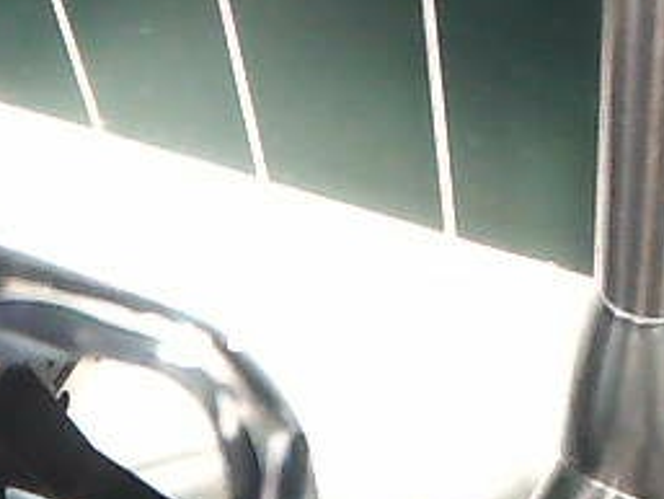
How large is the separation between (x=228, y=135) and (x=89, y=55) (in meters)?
0.062

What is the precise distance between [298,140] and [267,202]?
0.117 ft

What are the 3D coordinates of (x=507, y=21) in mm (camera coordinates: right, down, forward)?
(49, -64, 325)

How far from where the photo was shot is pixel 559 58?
325 millimetres

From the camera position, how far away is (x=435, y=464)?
0.403m

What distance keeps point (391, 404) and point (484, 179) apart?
9.5 cm

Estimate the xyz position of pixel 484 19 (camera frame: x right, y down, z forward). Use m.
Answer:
(0.043, -0.066, 0.330)

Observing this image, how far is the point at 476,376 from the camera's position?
1.375 ft

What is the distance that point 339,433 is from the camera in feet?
1.373

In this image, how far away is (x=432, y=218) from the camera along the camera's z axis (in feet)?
1.310

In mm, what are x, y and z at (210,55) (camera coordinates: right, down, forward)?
(-42, -67, 405)

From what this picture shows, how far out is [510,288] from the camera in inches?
15.39

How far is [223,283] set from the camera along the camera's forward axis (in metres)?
0.470

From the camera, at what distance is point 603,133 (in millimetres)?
226

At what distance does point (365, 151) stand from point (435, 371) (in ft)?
0.284

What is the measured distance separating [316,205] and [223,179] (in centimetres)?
4.1

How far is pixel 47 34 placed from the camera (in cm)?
44.6

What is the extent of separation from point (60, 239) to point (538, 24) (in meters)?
0.256
